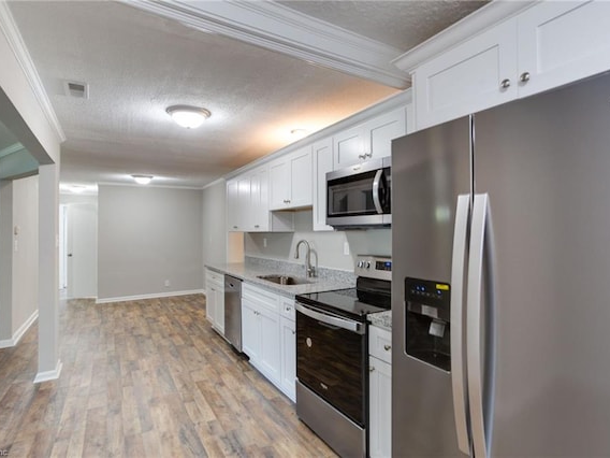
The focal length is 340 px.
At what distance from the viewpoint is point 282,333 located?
292 centimetres

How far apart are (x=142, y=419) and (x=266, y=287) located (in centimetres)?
136

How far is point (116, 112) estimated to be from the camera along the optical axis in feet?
9.47

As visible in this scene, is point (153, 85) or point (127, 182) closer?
point (153, 85)

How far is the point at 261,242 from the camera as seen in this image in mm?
5177

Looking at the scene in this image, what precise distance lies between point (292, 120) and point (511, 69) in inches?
81.9

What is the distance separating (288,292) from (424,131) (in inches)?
69.8

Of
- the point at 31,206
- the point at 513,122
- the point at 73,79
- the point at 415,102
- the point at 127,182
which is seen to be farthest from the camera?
the point at 127,182

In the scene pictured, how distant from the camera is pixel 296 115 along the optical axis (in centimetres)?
300

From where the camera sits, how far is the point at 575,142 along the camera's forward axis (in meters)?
0.94

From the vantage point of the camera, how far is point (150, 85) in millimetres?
2362

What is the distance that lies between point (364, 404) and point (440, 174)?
4.46 ft

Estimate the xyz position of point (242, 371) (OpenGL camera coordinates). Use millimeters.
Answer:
(-633, -1445, -3514)

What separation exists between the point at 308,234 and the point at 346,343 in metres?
1.98

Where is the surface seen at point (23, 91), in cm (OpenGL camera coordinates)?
(-166, 81, -208)

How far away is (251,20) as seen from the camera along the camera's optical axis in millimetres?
1617

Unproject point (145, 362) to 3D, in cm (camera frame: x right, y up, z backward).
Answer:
(-172, -145, -378)

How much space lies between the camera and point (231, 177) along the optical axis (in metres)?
5.39

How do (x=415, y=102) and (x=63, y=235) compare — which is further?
(x=63, y=235)

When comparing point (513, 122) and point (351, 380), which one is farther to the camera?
point (351, 380)

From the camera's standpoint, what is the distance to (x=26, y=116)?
2172mm

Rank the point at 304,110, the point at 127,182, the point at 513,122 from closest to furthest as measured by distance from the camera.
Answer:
the point at 513,122 → the point at 304,110 → the point at 127,182

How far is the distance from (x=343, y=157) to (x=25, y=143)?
2405mm
